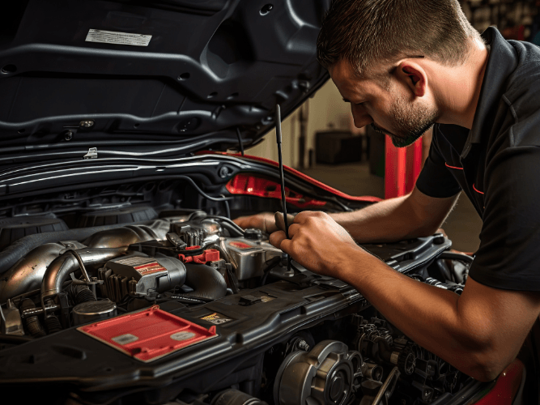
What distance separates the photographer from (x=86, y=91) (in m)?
1.54

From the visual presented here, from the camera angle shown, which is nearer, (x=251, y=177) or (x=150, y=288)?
(x=150, y=288)

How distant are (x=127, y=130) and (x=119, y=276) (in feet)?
2.55

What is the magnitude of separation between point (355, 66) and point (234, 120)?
1098 mm

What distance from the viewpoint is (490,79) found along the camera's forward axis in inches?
40.2

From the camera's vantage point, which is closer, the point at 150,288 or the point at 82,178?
the point at 150,288

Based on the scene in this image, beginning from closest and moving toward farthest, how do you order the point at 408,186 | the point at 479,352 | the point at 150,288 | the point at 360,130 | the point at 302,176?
the point at 479,352 < the point at 150,288 < the point at 302,176 < the point at 408,186 < the point at 360,130

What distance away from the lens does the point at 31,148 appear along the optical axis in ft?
5.18

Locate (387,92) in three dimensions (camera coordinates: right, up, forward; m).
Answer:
(0.24, 0.23, 1.04)

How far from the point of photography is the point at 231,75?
1.79 metres

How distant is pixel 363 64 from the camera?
102cm

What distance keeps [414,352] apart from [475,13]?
678 centimetres

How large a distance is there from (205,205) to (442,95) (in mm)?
1207

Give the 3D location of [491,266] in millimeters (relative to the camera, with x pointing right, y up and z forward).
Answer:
(404, -118, 915)

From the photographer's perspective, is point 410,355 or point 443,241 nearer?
point 410,355

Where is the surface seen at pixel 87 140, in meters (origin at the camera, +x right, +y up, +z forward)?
(-0.62, 0.21, 1.72)

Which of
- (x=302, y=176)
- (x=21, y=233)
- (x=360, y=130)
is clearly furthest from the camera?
(x=360, y=130)

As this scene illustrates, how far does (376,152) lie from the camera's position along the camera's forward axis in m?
6.93

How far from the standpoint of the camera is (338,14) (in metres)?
1.03

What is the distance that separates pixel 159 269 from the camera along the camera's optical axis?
46.1 inches

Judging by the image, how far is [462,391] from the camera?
4.16 feet

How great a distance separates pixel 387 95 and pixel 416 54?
10 centimetres

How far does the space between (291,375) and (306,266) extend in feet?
0.84
